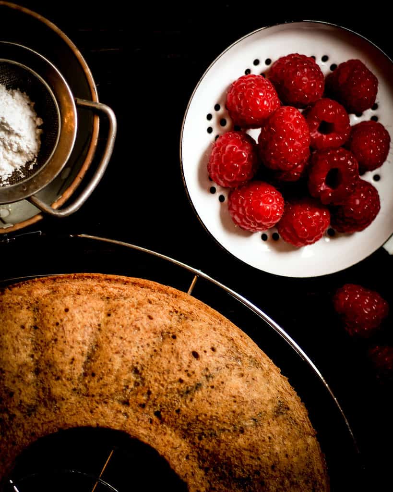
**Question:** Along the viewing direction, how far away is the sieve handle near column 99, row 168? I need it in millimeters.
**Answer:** 169 millimeters.

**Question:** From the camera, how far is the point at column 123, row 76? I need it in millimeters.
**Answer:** 196 millimeters.

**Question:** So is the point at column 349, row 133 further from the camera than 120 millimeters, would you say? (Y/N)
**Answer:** Y.

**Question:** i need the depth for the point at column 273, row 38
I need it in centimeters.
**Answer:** 18.2 centimeters.

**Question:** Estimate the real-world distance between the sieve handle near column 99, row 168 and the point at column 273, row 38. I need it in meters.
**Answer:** 0.087 meters.

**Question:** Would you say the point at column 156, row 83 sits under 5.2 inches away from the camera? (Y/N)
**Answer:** N.

